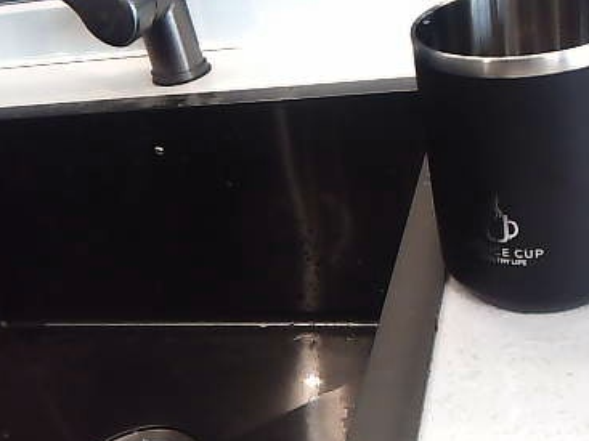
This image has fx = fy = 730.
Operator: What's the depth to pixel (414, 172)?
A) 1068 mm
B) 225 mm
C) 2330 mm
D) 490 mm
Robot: D)
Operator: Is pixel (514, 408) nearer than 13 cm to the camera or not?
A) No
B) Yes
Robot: A)
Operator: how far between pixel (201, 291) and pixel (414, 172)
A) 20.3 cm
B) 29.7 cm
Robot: A)
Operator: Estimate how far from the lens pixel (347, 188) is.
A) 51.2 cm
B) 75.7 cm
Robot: A)
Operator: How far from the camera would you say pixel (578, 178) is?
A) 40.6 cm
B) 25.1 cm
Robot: B)
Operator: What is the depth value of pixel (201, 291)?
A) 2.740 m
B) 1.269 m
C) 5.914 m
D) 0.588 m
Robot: D)
